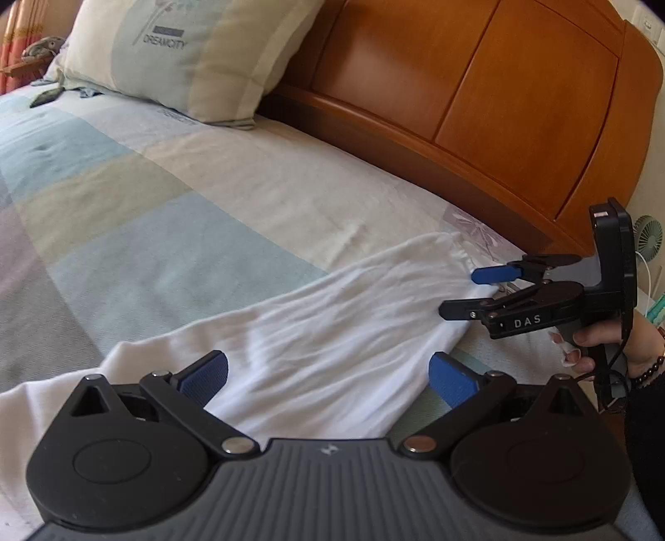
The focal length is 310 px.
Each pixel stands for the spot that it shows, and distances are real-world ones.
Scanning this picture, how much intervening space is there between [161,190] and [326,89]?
0.394 meters

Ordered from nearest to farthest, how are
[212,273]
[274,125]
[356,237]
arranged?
[212,273] → [356,237] → [274,125]

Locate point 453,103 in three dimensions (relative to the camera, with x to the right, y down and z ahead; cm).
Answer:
(20.8, -29.7, 42.9)

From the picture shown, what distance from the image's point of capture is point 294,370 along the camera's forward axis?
0.601ft

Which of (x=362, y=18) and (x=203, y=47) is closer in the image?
(x=203, y=47)

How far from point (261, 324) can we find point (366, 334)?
7.3 centimetres

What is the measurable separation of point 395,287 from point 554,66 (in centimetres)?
49.6

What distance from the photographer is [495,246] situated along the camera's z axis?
0.410 m

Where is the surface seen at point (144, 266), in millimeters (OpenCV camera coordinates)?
(-137, -11, 202)

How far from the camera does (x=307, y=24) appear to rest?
38.8cm

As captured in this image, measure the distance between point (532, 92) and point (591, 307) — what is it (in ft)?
1.346

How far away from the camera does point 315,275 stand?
0.828 ft

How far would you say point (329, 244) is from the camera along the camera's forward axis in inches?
11.31

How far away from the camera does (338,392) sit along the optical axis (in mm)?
180

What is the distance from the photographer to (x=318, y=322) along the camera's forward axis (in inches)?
8.36

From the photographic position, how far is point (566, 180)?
39.4 cm

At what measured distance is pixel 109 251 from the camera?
19.8 cm

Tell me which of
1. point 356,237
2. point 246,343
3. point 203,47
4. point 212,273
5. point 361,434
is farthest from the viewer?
point 203,47

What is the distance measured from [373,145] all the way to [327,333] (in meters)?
0.417

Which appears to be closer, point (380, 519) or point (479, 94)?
point (380, 519)

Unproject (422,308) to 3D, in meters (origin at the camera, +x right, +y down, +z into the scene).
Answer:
(0.078, 0.023, 0.255)

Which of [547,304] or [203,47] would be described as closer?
[547,304]

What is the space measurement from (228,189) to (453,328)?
259 millimetres
